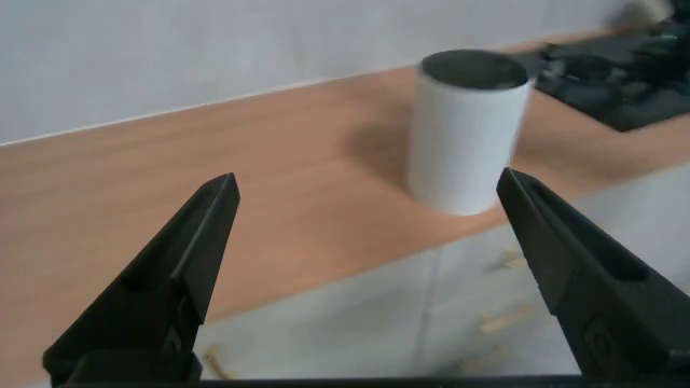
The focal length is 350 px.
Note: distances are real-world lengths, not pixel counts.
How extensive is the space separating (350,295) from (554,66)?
2.714 feet

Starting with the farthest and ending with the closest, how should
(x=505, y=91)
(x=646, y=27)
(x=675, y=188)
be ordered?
(x=646, y=27), (x=675, y=188), (x=505, y=91)

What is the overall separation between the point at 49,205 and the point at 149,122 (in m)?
0.283

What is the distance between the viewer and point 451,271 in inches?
23.14

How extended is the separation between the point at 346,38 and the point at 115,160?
23.18 inches

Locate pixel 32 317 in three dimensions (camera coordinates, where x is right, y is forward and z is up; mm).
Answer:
(-380, 427, -146)

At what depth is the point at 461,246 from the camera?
541 millimetres

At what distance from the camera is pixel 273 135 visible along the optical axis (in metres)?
0.718

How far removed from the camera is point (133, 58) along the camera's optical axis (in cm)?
74.1

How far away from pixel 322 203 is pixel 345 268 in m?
0.132

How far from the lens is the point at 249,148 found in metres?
0.687

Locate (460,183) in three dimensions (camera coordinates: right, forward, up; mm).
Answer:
(160, 479, 20)

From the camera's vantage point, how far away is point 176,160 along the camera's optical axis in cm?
67.0

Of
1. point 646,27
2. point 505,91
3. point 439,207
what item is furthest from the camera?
point 646,27

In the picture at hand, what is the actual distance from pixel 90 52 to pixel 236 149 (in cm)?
36.8

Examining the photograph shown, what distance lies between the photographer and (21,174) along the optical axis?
66.1cm

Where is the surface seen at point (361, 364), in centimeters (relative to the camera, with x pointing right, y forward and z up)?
(3.9, 74.2, -35.2)

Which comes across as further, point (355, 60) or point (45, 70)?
point (355, 60)

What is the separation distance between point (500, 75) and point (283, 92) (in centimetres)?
57.7

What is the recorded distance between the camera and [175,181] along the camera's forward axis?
617mm

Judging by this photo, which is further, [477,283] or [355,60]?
[355,60]

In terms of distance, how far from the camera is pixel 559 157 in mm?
624
